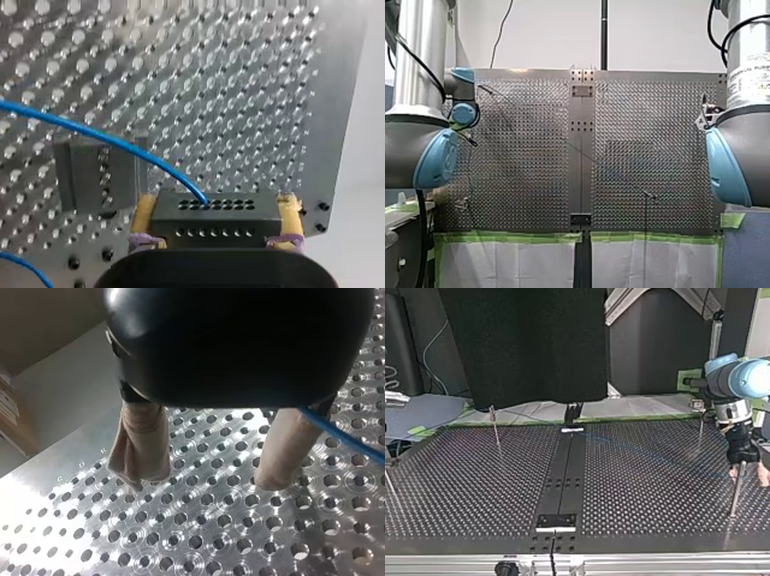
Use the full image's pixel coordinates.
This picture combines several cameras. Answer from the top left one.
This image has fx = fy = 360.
<question>I want to know how far pixel column 144, row 76 is from the camera. Give it in m.</question>
<answer>0.292</answer>
<question>From the camera, how far is pixel column 123, row 86? Give it in m.</question>
<answer>0.290</answer>
<question>Depth of pixel column 64, row 224 from the viewer? Give it in m.</question>
<answer>0.317</answer>
<question>checking depth order, pixel column 67, row 114 or pixel column 182, row 166 nearer the camera?</question>
<answer>pixel column 67, row 114</answer>
<question>Which is further into the scene, pixel column 262, row 120 or pixel column 70, row 86?</question>
<answer>pixel column 262, row 120</answer>
<question>Could you work out the distance between pixel column 123, row 86 and pixel column 262, row 120? Give it in m.</question>
<answer>0.133</answer>
